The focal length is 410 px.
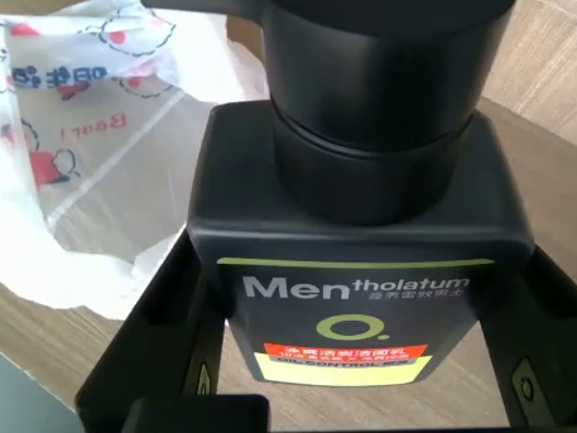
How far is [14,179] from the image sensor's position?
34.2 centimetres

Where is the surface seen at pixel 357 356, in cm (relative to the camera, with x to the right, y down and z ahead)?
(2.1, 4.2, 12.1)

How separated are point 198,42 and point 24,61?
0.170m

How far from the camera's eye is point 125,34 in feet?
1.403

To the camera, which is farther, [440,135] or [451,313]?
[451,313]

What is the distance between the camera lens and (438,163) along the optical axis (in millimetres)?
71

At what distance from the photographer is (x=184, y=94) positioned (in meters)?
0.456

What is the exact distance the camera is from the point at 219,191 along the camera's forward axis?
0.083 m

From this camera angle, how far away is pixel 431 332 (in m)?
0.107

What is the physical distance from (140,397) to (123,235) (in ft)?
1.188

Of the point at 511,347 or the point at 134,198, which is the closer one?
the point at 511,347

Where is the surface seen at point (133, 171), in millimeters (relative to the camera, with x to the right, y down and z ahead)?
(-158, -47, 431)

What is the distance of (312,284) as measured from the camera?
0.089m

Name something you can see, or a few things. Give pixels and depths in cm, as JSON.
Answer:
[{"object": "bag", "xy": [57, 155], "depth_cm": 42.9}]

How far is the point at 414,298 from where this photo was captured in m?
0.092

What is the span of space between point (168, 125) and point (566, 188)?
43.3 cm

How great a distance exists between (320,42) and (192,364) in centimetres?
5.9

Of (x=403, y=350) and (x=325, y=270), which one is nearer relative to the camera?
(x=325, y=270)
